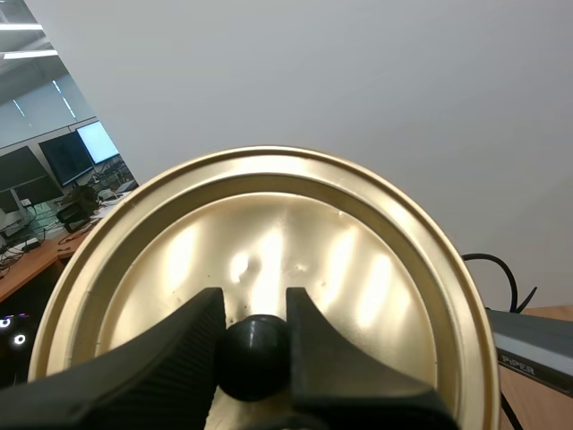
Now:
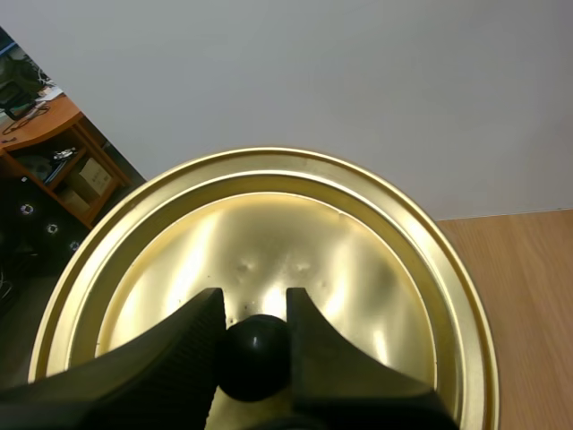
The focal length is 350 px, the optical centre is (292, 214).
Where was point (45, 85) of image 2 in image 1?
[100, 205]
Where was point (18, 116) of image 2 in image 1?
[73, 229]
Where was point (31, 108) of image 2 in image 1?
[86, 224]
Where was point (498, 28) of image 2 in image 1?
[437, 184]
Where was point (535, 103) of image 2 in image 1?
[473, 229]
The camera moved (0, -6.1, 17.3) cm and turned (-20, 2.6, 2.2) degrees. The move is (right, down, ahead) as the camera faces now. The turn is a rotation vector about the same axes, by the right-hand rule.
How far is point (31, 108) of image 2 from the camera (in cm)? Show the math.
Same point in image 1: (86, 224)
Lens distortion: small
Without the rotation = (86, 224) rotated by (20, -2.6, -2.2) degrees = (51, 105)
Disparity in x = 51 - 31 = 20 px
Pixels from centre = 51 - 292 = -241 px
Depth = (focal length * move right - pixels from centre * move ahead) / disparity = (350 * 0 - (-241) * 17.3) / 20 = (0 - (-4169.3)) / 20 = 4169.3 / 20 = 208.5 cm
